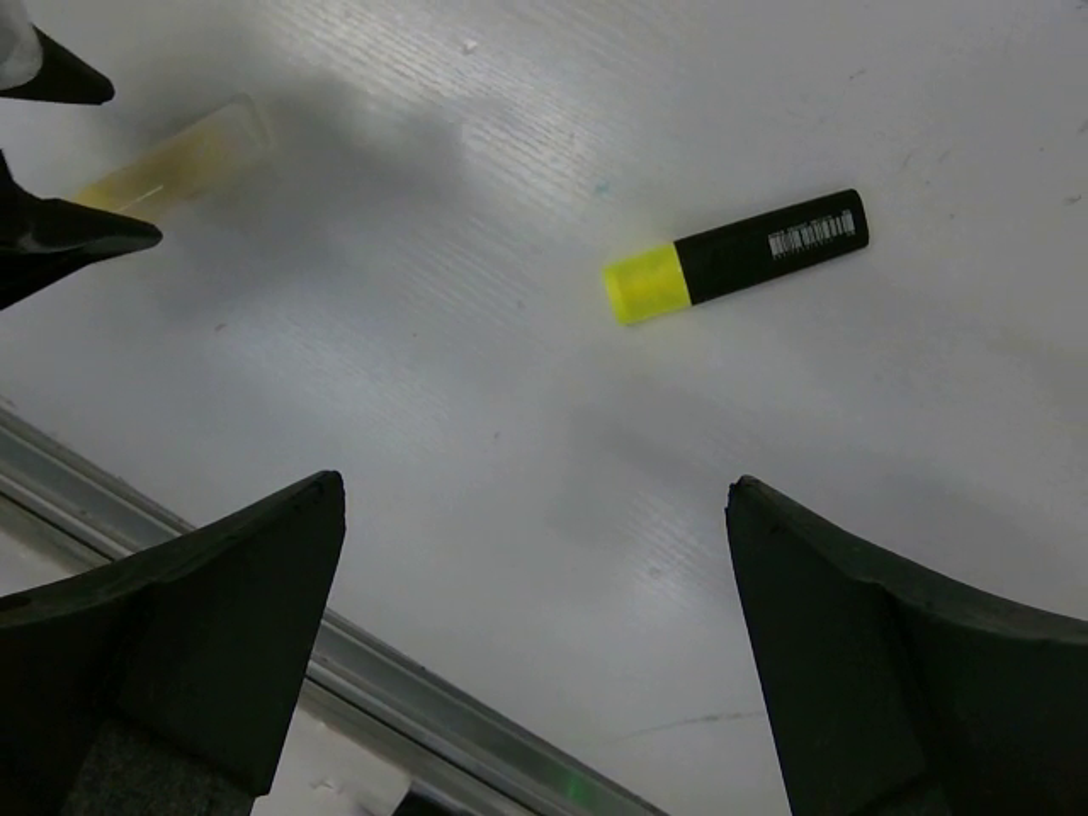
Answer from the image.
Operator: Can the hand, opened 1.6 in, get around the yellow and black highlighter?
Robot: Yes
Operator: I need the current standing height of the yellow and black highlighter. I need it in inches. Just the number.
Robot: 0.6
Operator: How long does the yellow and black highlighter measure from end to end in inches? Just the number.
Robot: 4.1
